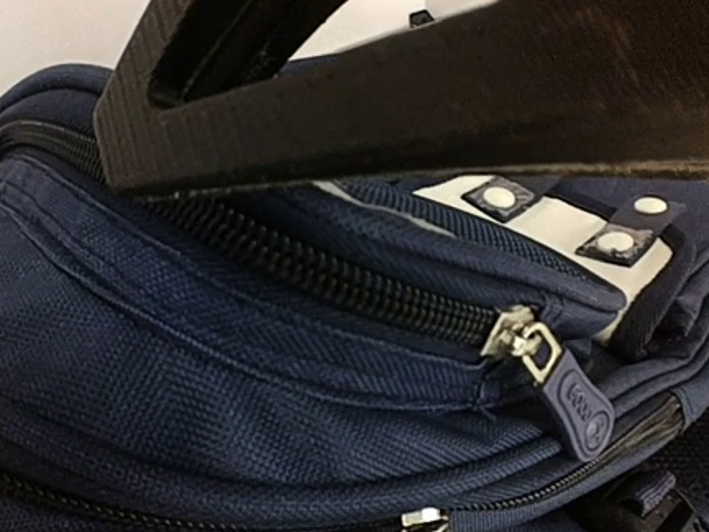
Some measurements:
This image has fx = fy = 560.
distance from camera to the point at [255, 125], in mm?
54 millimetres.
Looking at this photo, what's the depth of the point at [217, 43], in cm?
6.7 centimetres.
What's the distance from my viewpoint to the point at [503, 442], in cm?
10.7 centimetres.
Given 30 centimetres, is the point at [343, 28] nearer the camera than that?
No.
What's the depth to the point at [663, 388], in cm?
17.1 centimetres.
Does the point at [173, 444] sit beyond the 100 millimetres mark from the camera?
No.
